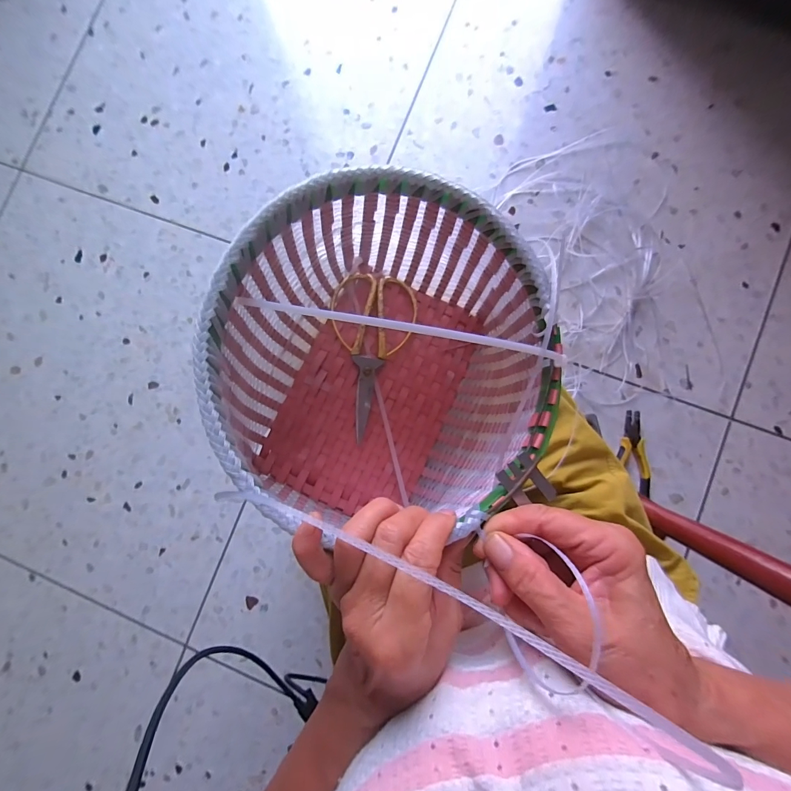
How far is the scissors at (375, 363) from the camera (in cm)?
38.1
